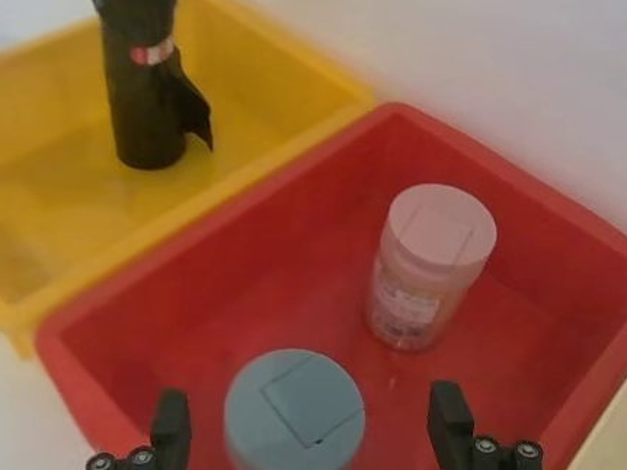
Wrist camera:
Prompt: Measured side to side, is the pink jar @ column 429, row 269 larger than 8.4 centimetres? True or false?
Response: False

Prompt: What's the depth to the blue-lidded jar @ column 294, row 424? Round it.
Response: 19 centimetres.

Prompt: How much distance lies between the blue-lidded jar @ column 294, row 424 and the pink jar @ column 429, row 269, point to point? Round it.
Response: roughly 10 centimetres

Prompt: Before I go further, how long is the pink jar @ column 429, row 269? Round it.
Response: around 9 centimetres

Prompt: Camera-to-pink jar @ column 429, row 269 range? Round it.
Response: Approximately 25 centimetres.

